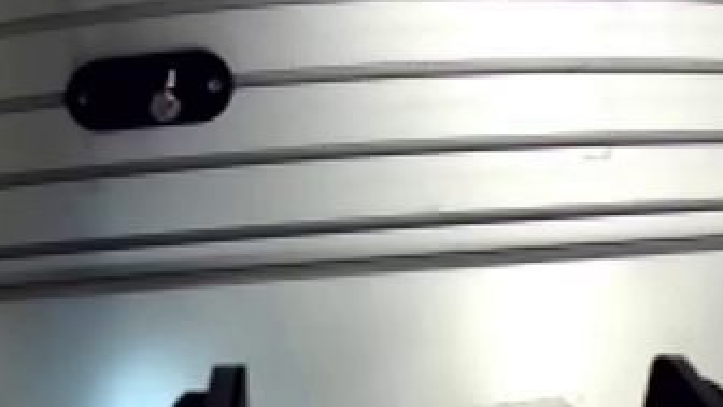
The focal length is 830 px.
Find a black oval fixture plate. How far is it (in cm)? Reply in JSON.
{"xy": [162, 87], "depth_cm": 48.5}
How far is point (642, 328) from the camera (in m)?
0.564
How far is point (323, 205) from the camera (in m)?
0.534
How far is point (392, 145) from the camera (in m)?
0.523
